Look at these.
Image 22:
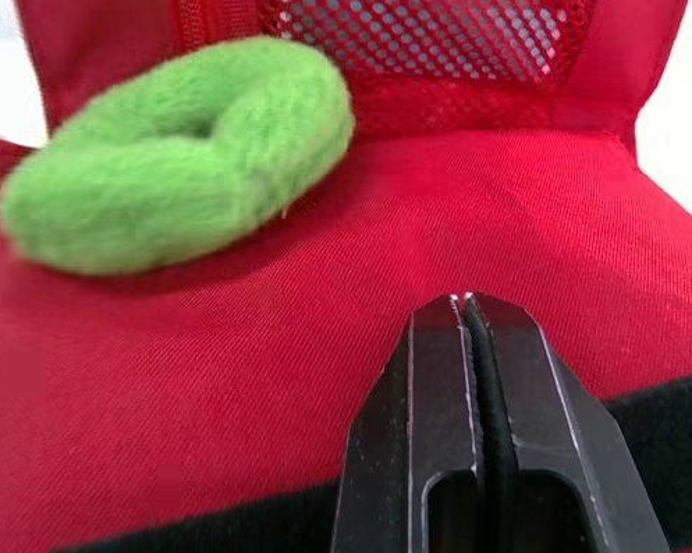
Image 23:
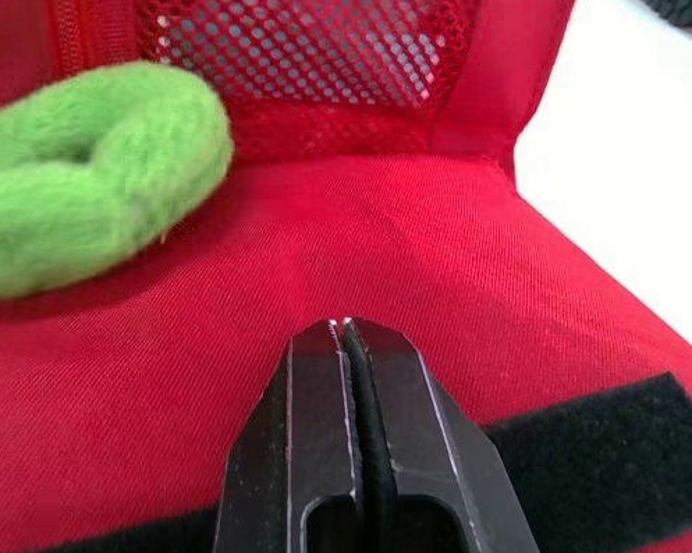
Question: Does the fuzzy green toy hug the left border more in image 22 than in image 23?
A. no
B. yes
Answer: A

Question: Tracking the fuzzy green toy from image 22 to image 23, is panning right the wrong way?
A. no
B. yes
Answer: B

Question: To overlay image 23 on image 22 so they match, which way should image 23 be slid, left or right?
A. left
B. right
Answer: B

